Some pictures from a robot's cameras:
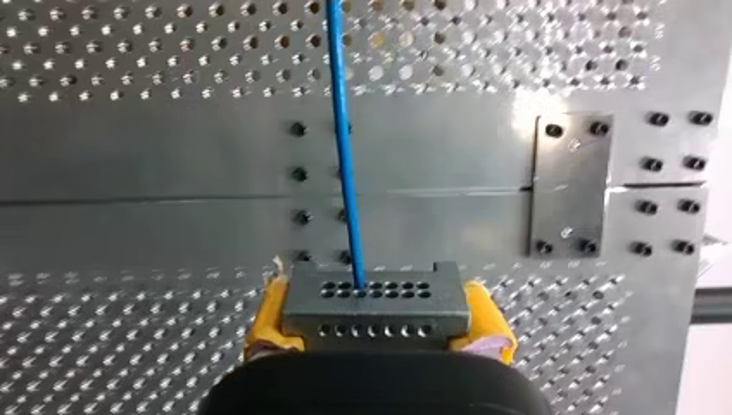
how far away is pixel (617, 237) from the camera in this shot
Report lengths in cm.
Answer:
37.1 centimetres
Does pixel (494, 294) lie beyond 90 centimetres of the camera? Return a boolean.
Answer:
False
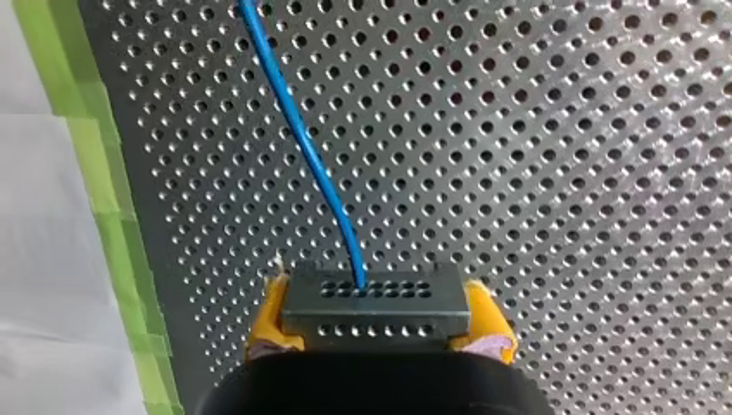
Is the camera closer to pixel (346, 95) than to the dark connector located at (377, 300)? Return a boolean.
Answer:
False
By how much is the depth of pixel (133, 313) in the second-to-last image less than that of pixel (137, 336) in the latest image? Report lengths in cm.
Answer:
11.8 centimetres
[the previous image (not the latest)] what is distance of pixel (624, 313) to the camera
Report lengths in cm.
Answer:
38.6 centimetres
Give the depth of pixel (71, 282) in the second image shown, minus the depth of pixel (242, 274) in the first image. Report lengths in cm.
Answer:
11.4 centimetres
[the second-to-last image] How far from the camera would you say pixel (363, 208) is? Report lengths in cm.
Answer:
36.3 centimetres
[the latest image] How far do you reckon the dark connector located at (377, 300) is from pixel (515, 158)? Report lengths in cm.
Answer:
26.5 centimetres
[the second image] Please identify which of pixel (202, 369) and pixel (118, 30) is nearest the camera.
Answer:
Pixel (118, 30)
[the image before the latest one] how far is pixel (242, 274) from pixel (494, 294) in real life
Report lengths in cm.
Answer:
18.4 centimetres
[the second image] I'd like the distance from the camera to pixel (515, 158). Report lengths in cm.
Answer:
35.4 centimetres
